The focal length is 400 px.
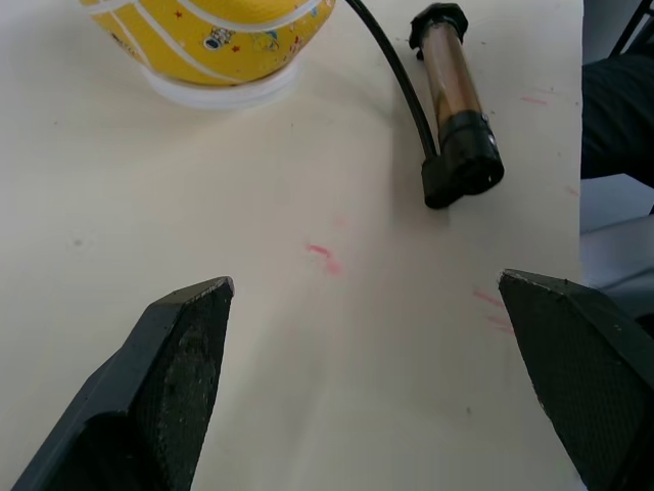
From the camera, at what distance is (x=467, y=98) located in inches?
9.50

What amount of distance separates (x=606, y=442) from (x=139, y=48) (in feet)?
0.819

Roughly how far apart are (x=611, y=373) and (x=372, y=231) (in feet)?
0.535

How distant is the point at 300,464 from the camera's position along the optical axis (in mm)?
147

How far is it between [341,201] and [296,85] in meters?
0.118

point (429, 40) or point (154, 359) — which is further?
point (429, 40)

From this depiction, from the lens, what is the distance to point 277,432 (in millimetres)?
154

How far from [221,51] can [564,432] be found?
22.1 cm

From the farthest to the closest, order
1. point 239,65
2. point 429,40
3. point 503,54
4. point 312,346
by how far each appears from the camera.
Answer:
1. point 503,54
2. point 429,40
3. point 239,65
4. point 312,346

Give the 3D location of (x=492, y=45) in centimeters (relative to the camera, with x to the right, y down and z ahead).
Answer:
(15.7, -18.8, 37.3)

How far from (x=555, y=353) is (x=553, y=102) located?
1.051ft

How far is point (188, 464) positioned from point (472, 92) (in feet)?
0.820

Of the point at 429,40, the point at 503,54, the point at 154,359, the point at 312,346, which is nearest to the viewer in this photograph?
the point at 154,359

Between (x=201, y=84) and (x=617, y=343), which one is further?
(x=201, y=84)

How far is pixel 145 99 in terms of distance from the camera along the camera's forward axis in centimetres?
27.0

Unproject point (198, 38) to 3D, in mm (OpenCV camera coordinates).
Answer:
(-65, -105, 203)

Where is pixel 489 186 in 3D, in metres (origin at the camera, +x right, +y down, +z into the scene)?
(0.088, -0.031, 0.214)

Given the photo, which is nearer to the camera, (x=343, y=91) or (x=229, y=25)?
(x=229, y=25)

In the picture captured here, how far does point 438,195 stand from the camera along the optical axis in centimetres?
22.5

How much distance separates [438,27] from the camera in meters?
0.296

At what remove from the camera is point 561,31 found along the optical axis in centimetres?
41.1

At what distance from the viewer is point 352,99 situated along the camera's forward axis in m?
0.296

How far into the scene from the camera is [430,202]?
23.2 centimetres
